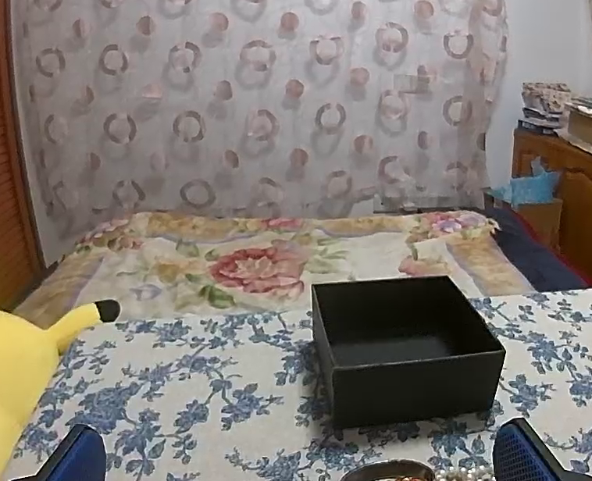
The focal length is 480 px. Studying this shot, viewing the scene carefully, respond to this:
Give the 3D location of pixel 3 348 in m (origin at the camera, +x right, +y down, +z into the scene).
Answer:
(-0.412, 0.142, 0.573)

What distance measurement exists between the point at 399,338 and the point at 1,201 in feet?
3.69

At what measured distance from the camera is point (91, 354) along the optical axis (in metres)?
0.43

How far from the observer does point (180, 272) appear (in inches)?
49.52

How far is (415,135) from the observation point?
2.24 meters

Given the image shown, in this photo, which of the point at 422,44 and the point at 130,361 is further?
the point at 422,44

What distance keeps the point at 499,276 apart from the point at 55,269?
48.74 inches

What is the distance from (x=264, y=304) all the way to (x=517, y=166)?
183.8cm

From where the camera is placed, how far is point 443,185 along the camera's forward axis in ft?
7.60

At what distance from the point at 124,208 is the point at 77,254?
932 mm

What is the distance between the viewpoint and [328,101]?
2.17 m

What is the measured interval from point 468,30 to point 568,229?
1.05 metres

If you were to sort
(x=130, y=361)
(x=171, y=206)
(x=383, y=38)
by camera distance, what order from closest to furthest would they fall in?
(x=130, y=361), (x=383, y=38), (x=171, y=206)

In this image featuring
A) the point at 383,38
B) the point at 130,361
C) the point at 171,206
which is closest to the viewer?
the point at 130,361

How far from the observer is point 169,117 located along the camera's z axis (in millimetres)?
2114

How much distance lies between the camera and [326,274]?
125.3 cm

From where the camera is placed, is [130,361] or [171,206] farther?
[171,206]

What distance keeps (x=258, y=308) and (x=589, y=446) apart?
839mm

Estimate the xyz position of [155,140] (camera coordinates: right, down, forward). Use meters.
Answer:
(-0.651, -0.472, 2.141)

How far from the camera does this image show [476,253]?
133.2 centimetres

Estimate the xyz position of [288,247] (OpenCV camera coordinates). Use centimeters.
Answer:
(-2.2, 2.2, 141.4)

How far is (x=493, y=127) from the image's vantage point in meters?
2.31

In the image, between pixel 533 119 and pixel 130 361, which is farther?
pixel 533 119
